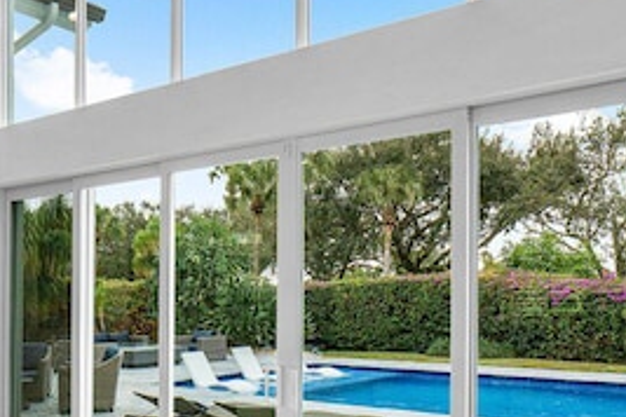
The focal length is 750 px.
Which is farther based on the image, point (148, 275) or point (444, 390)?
point (148, 275)

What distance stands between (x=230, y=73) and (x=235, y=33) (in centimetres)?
31

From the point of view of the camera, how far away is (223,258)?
4186mm

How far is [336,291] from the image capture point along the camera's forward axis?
12.1ft

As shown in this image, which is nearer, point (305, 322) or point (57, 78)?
point (305, 322)

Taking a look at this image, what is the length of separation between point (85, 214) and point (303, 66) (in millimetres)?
1995

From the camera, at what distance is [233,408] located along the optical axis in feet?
13.2

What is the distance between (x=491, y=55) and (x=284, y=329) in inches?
63.9

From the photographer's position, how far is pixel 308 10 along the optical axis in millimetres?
4037

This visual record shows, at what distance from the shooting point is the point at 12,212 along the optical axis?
18.0 ft

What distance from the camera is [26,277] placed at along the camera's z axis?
525 centimetres

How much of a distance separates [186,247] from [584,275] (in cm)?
229

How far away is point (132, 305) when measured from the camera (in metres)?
4.62

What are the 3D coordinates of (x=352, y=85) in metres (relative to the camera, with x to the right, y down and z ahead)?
(0.18, -0.56, 3.65)

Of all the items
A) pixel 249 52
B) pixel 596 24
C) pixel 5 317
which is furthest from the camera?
pixel 5 317

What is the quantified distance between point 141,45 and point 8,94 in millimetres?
1433

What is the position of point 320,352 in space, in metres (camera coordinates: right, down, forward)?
(0.03, 0.73, 3.70)

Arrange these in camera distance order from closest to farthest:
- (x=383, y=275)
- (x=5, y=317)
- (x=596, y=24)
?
(x=596, y=24), (x=383, y=275), (x=5, y=317)

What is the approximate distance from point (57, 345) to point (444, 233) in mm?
2943

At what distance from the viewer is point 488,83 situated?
324 centimetres

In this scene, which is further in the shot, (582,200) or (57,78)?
(57,78)

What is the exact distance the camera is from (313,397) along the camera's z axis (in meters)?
3.69

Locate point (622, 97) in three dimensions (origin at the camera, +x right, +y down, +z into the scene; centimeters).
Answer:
(119, -41, 303)
